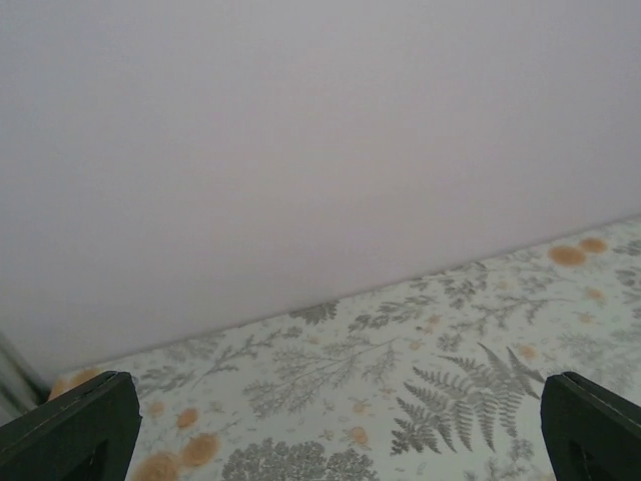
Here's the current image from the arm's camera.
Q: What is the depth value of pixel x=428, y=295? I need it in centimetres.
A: It's about 49.5 centimetres away.
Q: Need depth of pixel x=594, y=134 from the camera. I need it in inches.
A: Somewhere near 18.4 inches.
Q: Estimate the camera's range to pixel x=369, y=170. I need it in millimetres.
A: I'd estimate 433 millimetres.
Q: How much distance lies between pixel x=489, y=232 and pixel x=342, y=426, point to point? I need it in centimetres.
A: It's about 28.6 centimetres.
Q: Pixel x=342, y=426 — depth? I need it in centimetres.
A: Around 38.2 centimetres.
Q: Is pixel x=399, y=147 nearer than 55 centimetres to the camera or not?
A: Yes
